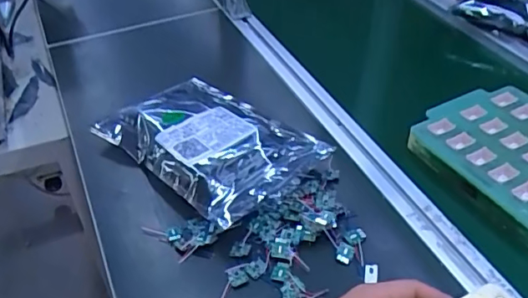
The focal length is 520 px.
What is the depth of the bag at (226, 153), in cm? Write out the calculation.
Edges: (90, 128), (333, 151)
Real span ≈ 29.2 cm
Span in the image = √((333 - 90)² + (151 - 128)²) = 244 px
Distance from the camera = focal length × real span / span in the image = 520 × 29.2 / 244 = 62.2 cm
